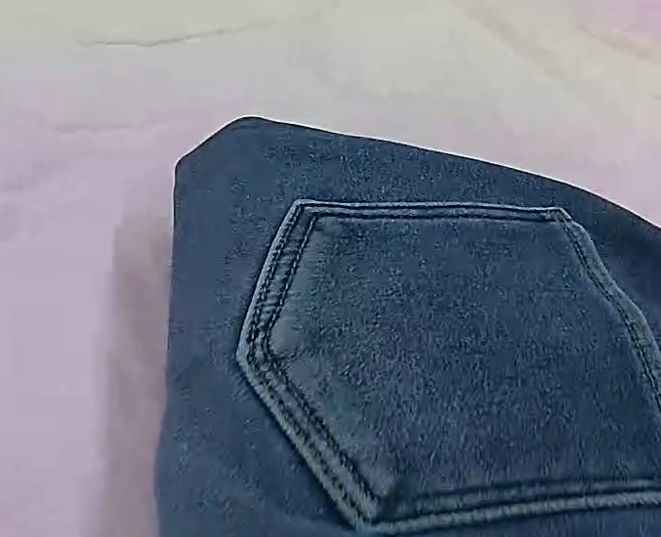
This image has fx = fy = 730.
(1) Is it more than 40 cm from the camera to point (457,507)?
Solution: Nope.
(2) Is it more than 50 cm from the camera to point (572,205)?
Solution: Nope.
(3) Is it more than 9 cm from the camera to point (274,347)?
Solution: Yep.
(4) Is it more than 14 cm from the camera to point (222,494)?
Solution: Yep.
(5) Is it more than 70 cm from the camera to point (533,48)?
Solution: Nope.
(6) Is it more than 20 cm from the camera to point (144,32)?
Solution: Yep.
